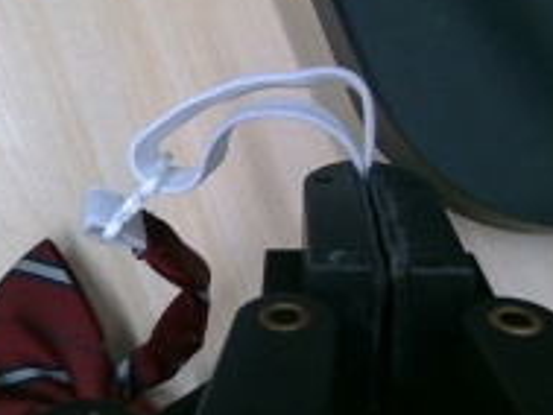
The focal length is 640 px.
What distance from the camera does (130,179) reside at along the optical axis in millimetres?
224

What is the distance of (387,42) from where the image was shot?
23.2 cm

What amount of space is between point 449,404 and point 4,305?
0.171 meters

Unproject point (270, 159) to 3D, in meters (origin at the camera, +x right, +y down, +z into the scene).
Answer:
(-0.002, -0.018, 0.228)

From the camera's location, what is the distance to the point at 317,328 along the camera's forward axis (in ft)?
0.228

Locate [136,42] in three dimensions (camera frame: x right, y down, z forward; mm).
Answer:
(-51, -60, 230)

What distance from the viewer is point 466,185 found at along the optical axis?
0.229 meters

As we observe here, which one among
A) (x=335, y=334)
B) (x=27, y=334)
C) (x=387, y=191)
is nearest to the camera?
(x=335, y=334)

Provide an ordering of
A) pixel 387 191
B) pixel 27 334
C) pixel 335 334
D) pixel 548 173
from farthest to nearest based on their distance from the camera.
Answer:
pixel 548 173 → pixel 27 334 → pixel 387 191 → pixel 335 334

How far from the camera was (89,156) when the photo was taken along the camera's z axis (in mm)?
224

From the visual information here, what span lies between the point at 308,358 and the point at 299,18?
18.9 centimetres

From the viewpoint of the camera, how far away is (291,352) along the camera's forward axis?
66mm

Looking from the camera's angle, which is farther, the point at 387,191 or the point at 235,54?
the point at 235,54

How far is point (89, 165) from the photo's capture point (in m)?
0.224

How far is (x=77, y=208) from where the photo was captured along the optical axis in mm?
222

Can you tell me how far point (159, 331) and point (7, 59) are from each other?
111mm

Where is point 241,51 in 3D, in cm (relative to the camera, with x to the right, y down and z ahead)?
(-1.3, -5.8, 23.1)

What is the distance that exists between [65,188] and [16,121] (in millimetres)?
30

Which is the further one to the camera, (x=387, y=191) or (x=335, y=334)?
(x=387, y=191)

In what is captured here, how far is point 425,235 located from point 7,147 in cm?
18.2

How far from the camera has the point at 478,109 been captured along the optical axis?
0.231 m

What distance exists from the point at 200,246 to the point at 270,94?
60 millimetres

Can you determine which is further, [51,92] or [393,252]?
[51,92]
